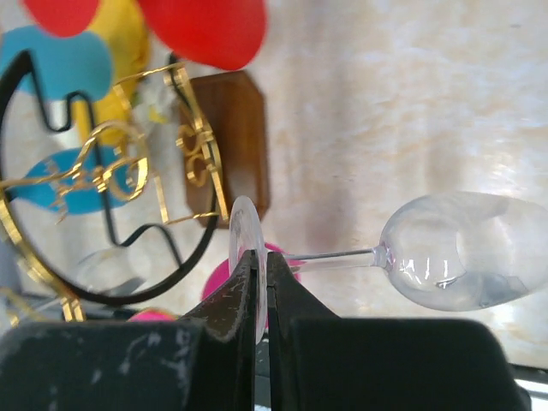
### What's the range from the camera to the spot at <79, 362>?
3.1cm

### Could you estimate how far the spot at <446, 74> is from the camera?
35.2cm

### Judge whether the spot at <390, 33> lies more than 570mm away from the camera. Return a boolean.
False

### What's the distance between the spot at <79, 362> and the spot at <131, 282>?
63.2cm

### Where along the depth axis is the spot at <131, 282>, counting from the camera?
60.4cm

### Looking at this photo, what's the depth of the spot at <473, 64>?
34.1cm

